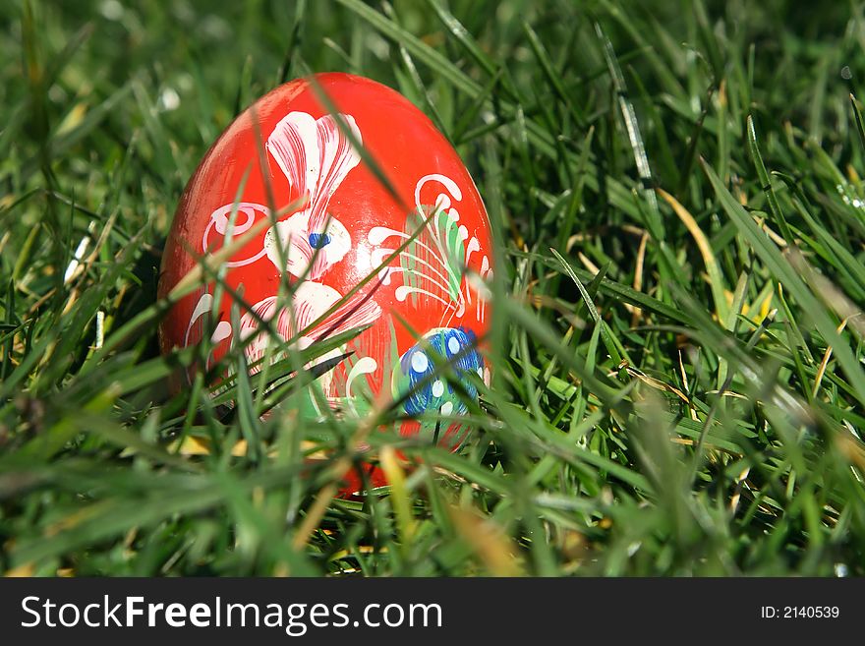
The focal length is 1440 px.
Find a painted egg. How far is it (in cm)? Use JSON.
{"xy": [339, 253], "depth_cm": 19.2}
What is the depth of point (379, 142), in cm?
19.9
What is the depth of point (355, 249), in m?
0.192
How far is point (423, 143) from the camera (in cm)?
20.2
